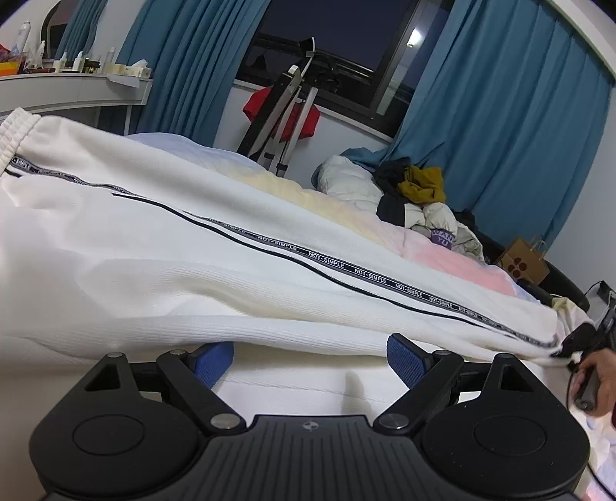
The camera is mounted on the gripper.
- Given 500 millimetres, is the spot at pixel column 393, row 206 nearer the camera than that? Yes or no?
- no
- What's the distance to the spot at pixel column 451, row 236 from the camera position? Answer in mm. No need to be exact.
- 1089 millimetres
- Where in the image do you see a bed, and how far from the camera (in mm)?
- column 339, row 204, 551 millimetres
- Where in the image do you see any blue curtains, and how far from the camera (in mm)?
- column 501, row 127, 1281 millimetres
